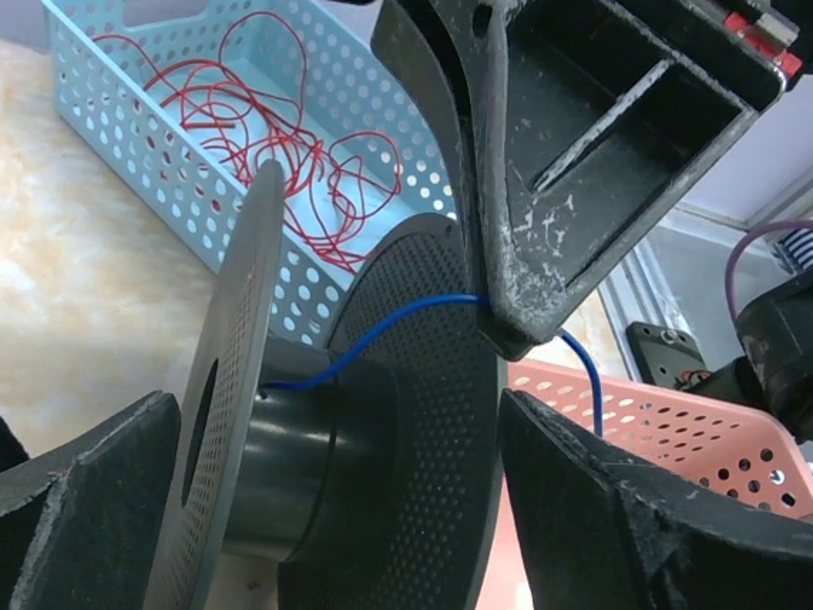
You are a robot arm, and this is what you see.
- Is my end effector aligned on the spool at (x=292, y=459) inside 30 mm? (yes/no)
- no
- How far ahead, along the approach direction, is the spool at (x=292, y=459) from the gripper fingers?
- 0.014 m
